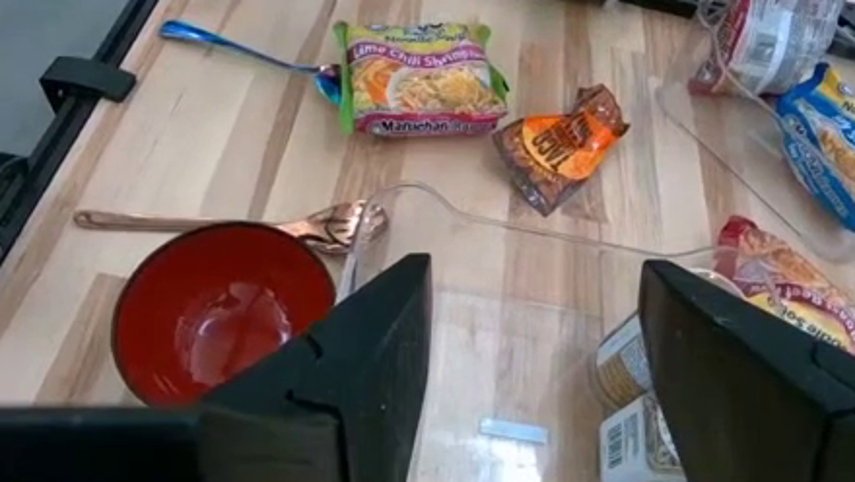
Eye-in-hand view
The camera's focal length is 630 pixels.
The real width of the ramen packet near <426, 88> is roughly 13.4 cm.
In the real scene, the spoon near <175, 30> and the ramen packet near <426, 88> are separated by 21.6 cm, point to point.
